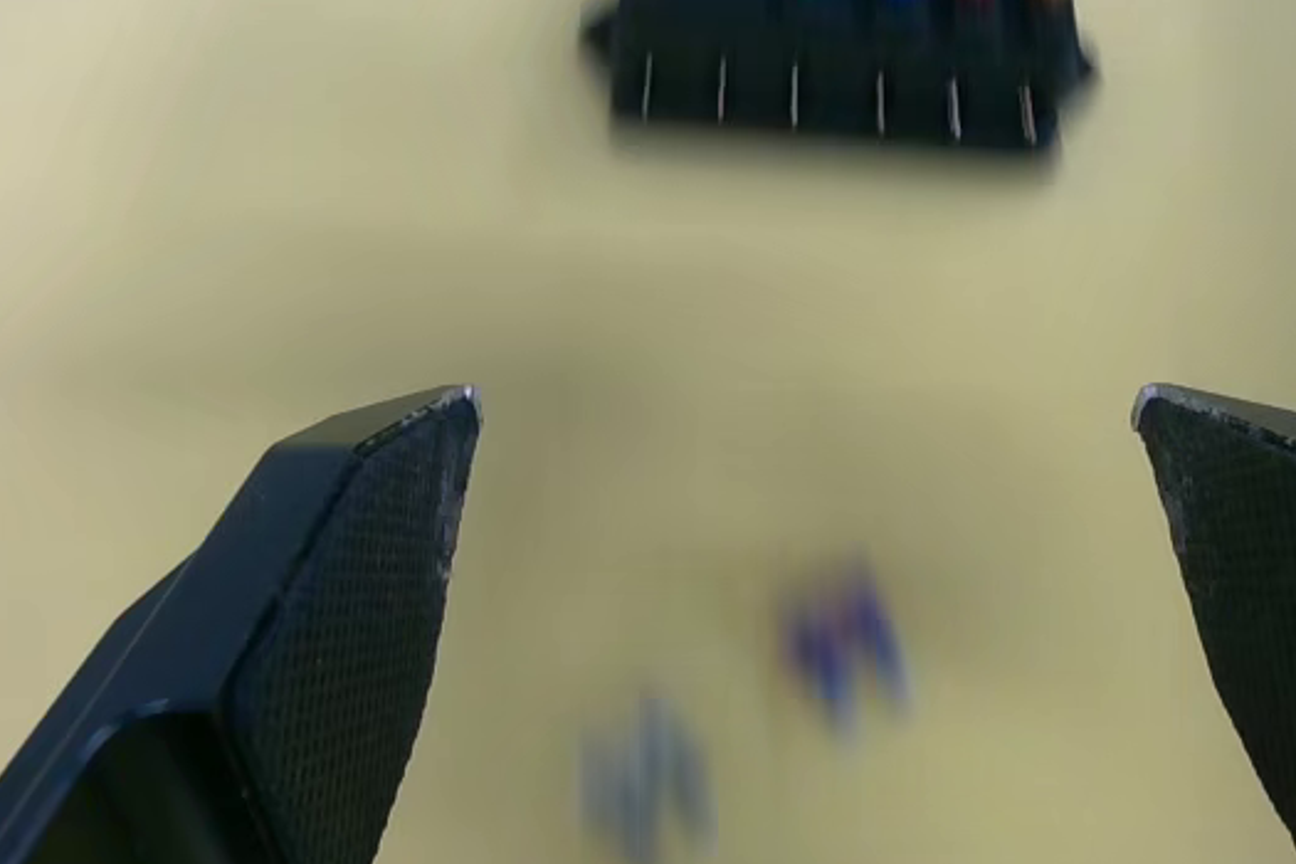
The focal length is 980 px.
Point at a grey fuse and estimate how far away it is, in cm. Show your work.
Position in the image: (648, 786)
Edges: (597, 830), (699, 749)
Apparent size = √((699 − 597)² + (830 − 749)²) = 130 px
Physical size ≈ 1.8 cm
Depth = focal length × physical size ÷ apparent size = 980 × 1.8 ÷ 130 = 13.6 cm
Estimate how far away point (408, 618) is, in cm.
7.8
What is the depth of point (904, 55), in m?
0.191
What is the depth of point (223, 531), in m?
0.067
